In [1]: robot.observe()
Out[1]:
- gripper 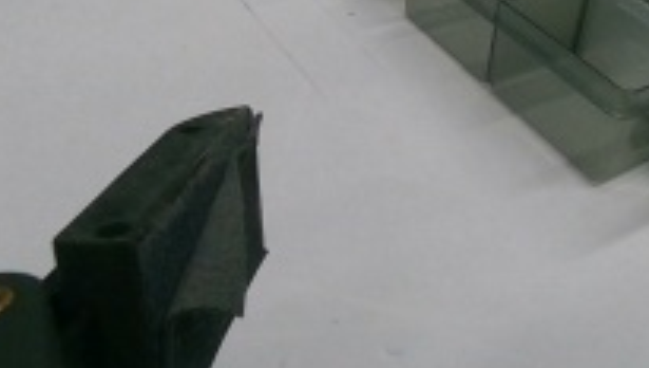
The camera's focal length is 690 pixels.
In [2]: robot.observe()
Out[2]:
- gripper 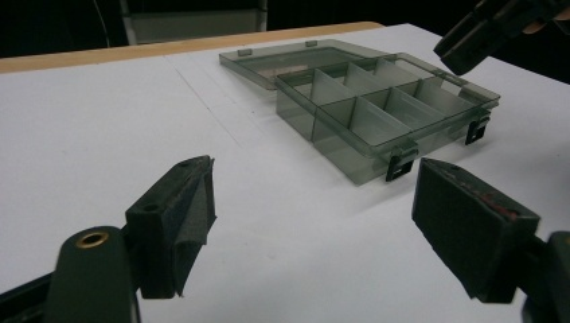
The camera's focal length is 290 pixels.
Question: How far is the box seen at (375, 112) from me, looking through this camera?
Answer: It's roughly 25.5 cm from the lens.

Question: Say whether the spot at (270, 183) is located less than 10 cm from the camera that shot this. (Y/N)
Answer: N.

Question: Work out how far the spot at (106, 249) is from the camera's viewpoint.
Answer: 5.8 cm from the camera.

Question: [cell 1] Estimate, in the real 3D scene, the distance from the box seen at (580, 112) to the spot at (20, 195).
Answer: Somewhere around 18.3 cm.

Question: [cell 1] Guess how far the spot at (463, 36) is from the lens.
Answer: The camera is 27.1 cm from the spot at (463, 36).

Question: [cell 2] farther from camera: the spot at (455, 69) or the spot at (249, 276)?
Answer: My answer is the spot at (455, 69).

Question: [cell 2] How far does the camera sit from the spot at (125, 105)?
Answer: Approximately 29.3 cm.

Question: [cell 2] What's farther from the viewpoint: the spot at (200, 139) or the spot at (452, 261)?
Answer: It's the spot at (200, 139).

